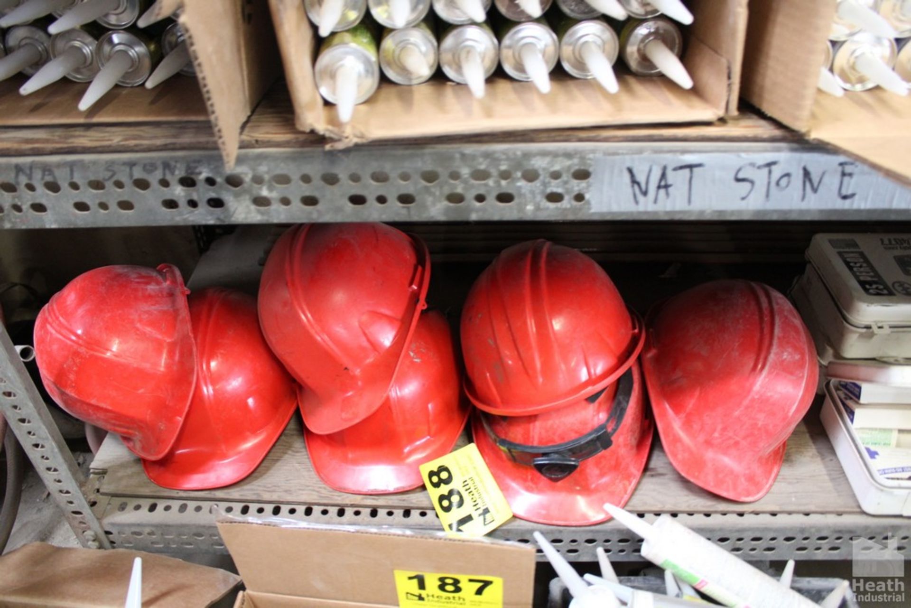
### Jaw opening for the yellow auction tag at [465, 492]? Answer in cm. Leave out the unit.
8.0

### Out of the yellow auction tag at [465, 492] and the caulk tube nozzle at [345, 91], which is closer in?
caulk tube nozzle

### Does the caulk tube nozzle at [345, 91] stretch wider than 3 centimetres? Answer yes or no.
no

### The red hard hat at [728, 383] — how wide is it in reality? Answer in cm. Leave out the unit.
19.9

